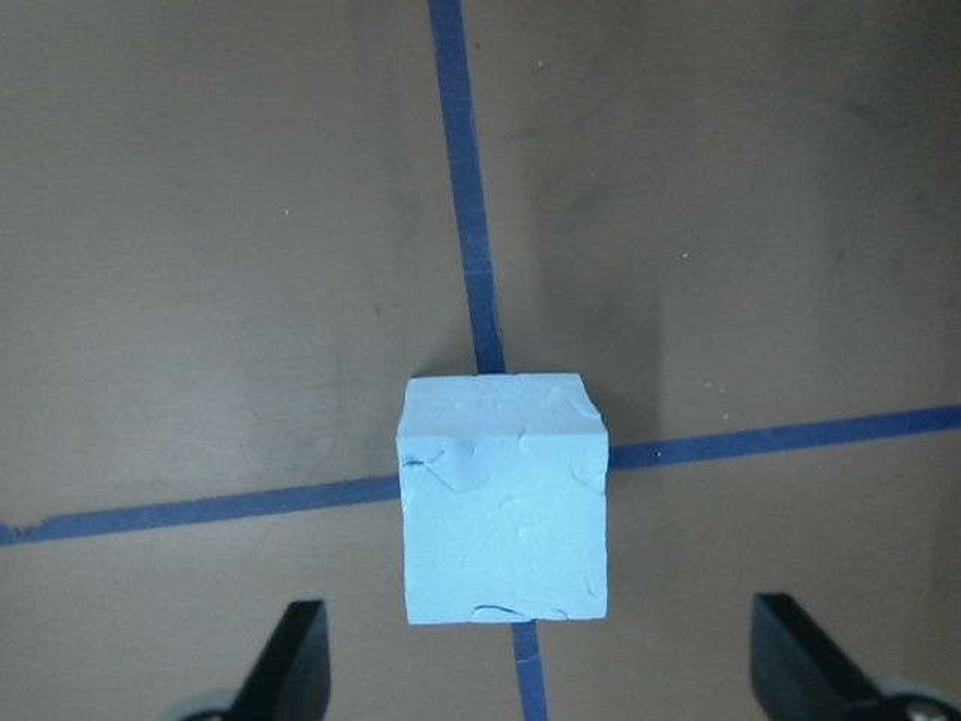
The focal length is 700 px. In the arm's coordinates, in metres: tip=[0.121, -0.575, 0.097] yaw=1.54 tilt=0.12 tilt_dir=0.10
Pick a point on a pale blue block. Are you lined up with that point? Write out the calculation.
Pale blue block: at (502, 454)
Where the gripper would land: (522, 528)
Gap right in the picture: about -0.005 m
Gap up in the picture: about 0.023 m
Picture right, in the arm's axes = (cos(yaw), sin(yaw)) = (cos(1.54), sin(1.54)) = (0.031, 1.000)
Picture up, in the arm's axes = (-sin(yaw), cos(yaw)) = (-1.000, 0.031)
Move = gap right * picture right + gap up * picture up = -0.005 * (0.031, 1.000) + 0.023 * (-1.000, 0.031) = (-0.023, -0.004) m
Target = tip + move = (0.121, -0.575) + (-0.023, -0.004) = (0.098, -0.579) m
Length of the move = sqrt((-0.023)^2 + (-0.004)^2) = 0.023 m
Lined up (within 0.02 m)? 0.023 >= 0.02, so no
